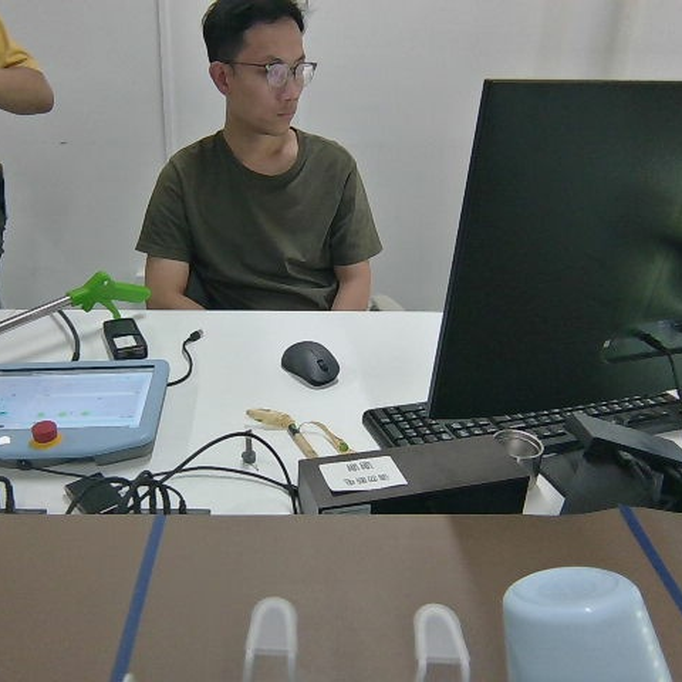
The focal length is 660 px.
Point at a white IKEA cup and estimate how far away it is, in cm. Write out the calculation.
Pixel: (577, 624)
Endpoints: (505, 624), (651, 624)
Size in the image = 651 - 505 = 146 px
Physical size ≈ 5.8 cm
Distance from the camera = focal length * physical size / size in the image = 660 * 5.8 / 146 = 26.2 cm
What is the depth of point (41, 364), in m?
0.956
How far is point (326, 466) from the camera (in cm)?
68.7
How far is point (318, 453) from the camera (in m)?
0.820
